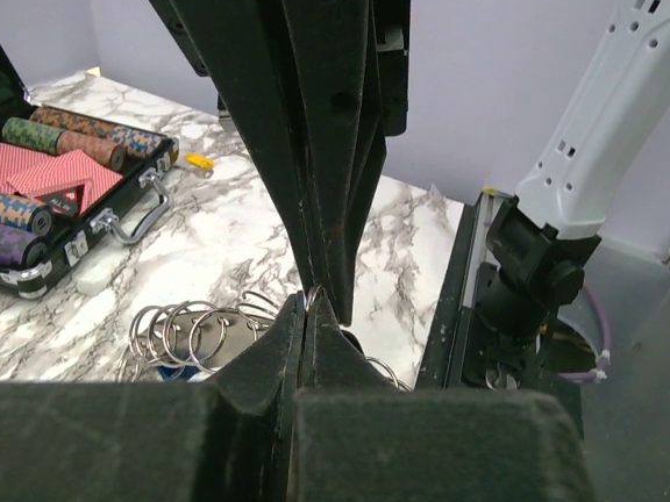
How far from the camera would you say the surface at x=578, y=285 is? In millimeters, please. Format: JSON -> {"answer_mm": 406}
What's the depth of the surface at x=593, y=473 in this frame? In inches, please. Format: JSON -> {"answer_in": 14.8}
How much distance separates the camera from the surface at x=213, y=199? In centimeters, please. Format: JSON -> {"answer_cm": 57.9}
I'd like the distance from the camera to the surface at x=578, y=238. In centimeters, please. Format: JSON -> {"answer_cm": 38.7}
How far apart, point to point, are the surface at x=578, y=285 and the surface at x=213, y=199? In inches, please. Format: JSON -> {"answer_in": 16.6}
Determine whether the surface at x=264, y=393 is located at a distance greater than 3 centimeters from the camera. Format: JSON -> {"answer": true}
